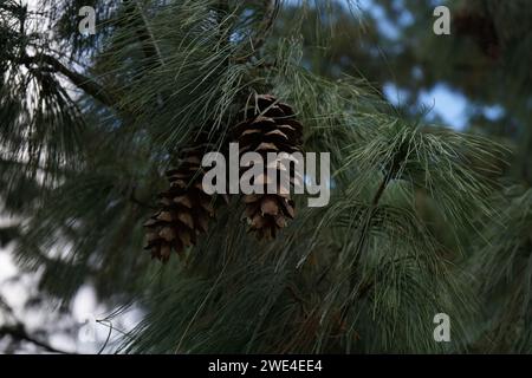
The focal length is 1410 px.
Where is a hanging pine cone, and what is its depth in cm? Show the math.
Pixel: (263, 141)
Endpoints: (268, 95), (270, 238)
Size in the image = √((270 - 268)² + (238 - 95)²) = 143 px
True size ≈ 14.5 cm
Distance from the camera = focal length · true size / size in the image = 1410 · 14.5 / 143 = 143.0 cm
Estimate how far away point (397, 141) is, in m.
1.50
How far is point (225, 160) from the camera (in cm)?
145.6
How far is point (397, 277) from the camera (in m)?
1.53
